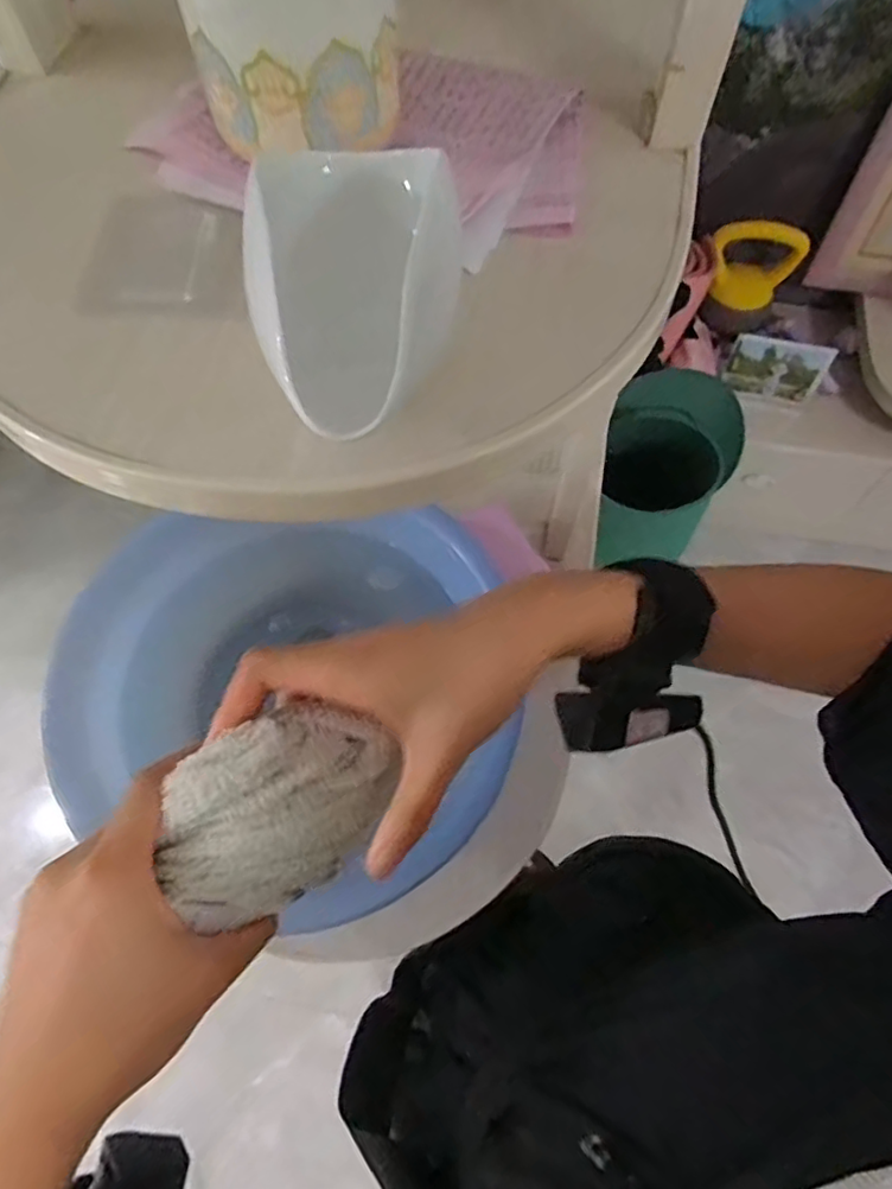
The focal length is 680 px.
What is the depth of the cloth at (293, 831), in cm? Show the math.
Opposite edges: (159, 888), (390, 734)
Actual span ≈ 11.4 cm
Span in pixels = √((390 - 159)² + (888 - 734)²) = 278 px
Depth = focal length · actual span / span in pixels = 680 · 11.4 / 278 = 27.9 cm
